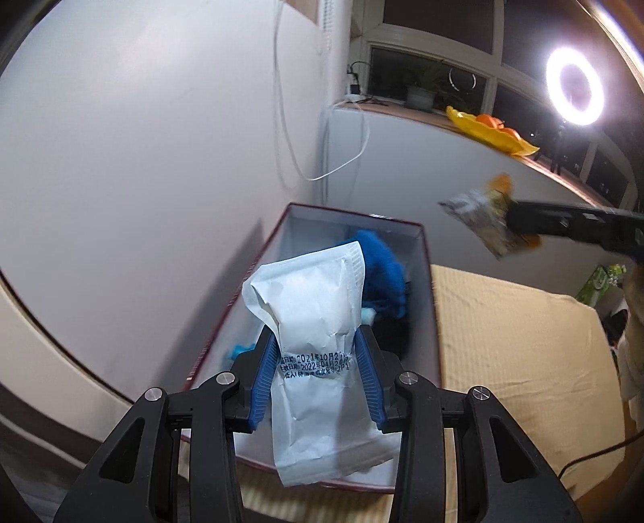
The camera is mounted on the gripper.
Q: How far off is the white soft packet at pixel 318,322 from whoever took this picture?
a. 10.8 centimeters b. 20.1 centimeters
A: a
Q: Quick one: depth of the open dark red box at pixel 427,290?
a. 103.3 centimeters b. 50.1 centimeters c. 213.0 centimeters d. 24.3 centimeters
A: d
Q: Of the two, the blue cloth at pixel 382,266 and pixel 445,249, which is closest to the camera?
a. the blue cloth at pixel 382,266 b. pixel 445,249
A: a
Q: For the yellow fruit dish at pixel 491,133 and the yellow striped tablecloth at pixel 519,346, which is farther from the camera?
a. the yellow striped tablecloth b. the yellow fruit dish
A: b
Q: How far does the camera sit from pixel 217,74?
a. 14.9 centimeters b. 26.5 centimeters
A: a
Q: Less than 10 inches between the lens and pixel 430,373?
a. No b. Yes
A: b
